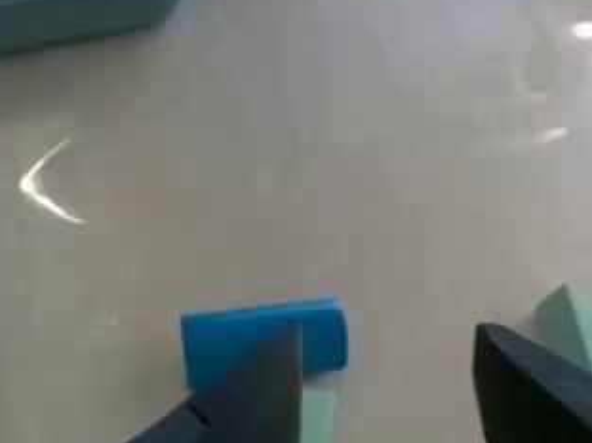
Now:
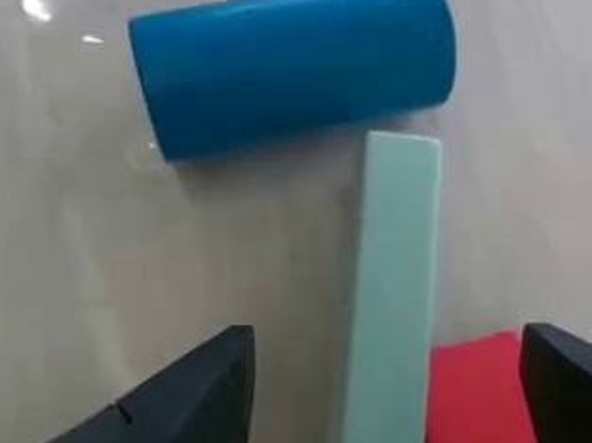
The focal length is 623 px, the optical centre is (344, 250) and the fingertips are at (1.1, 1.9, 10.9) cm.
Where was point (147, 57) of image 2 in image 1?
[190, 336]
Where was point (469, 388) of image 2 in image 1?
out of view
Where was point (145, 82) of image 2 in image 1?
[187, 348]
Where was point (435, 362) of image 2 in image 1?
out of view
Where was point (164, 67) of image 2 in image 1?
[198, 342]
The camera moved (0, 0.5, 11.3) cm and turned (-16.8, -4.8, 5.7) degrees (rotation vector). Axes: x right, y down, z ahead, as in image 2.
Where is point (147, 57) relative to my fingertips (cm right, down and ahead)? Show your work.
In image 1: (190, 336)
Lens distortion: small
Corrected for the turn = (190, 336) rotated by (16.8, 4.8, -5.7) degrees = (245, 164)
Disparity in y = 164 − 57 = 107 px
Pixels from centre = 164 − 250 = -86 px
Depth = (focal length × move down − pixels from centre × move ahead) / disparity = (623 × 0.5 − (-86) × 11.3) / 107 = (311.5 − (-971.8)) / 107 = 1283.3 / 107 = 12.0 cm
Right of the camera = (x − centre x) × depth / focal length = (147 − 344) × 12.0 / 623 = -3.8 cm
Down from the camera = (y − centre y) × depth / focal length = (57 − 250) × 12.0 / 623 = -3.7 cm
Offset = (right, down, depth) − fingertips = (-3.8, -3.7, 12.0) − (1.1, 1.9, 10.9) = (-4.9, -5.6, 1.1) cm
Is that point where the fingertips would close? no
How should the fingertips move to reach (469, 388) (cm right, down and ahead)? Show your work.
In image 1: out of view, so can't triangulate
Estimated depth ≈ 12.6 cm
Right of the camera = (x − centre x) × depth / focal length = (469 − 344) × 12.6 / 623 = 2.5 cm
Down from the camera = (y − centre y) × depth / focal length = (388 − 250) × 12.6 / 623 = 2.8 cm
Offset = (right, down, depth) − fingertips = (2.5, 2.8, 12.6) − (1.1, 1.9, 10.9) = (1.4, 0.9, 1.7) cm
Is that point where the fingertips would close? maybe
